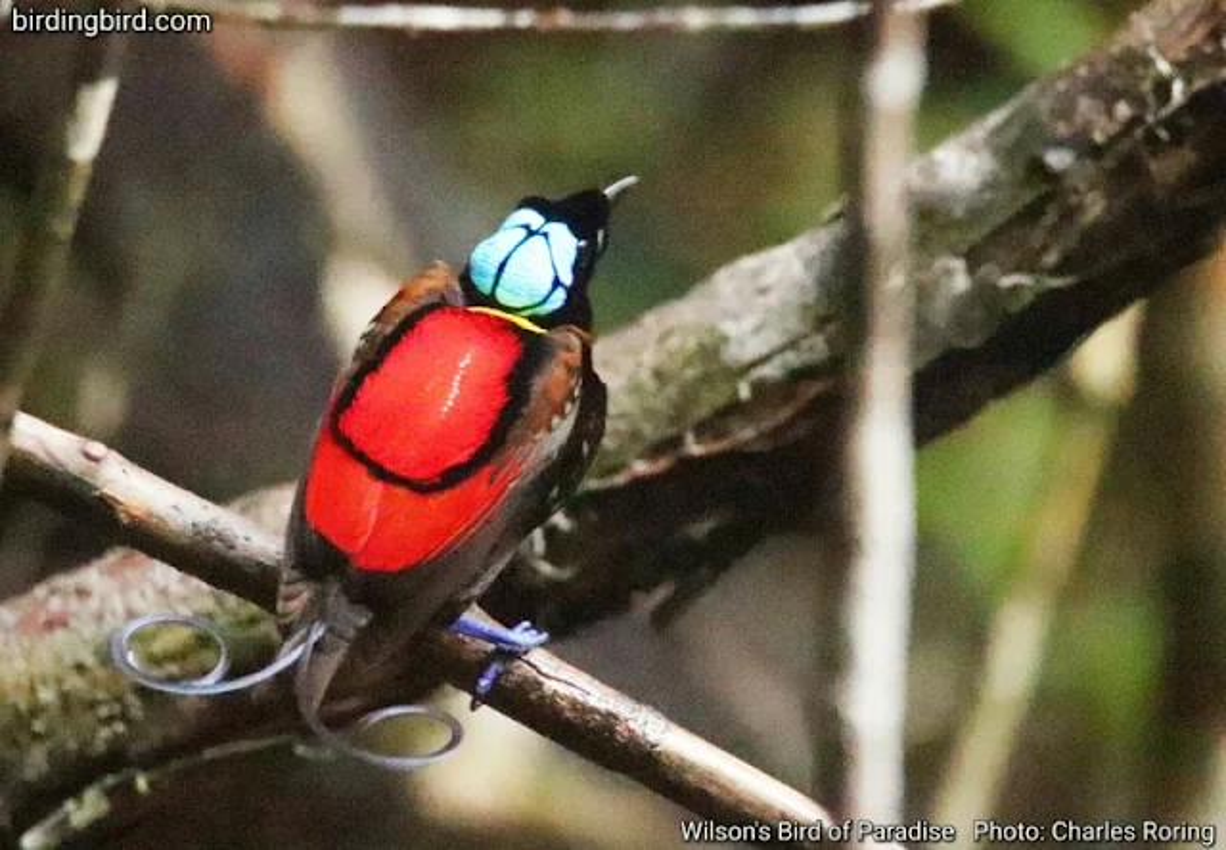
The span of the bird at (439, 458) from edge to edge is 62 mm.
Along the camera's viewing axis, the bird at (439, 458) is 561 mm out.
